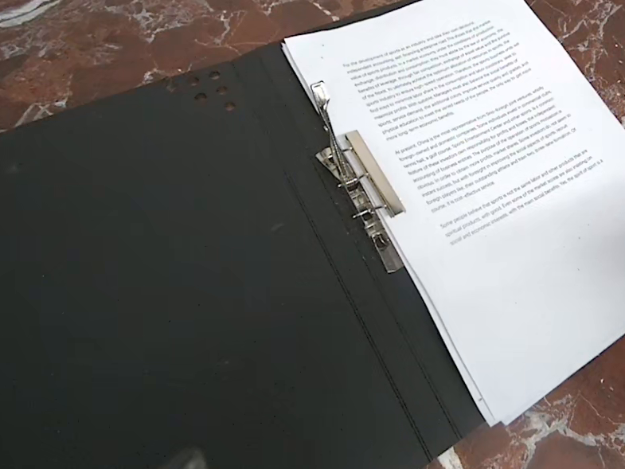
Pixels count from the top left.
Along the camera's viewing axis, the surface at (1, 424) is 13.7 inches out.
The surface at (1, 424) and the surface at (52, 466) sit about 1.4 inches from each other.
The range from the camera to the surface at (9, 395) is 13.9 inches.
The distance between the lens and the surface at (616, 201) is 14.2 inches.
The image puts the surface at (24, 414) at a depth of 13.7 inches.
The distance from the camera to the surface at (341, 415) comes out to 12.9 inches.
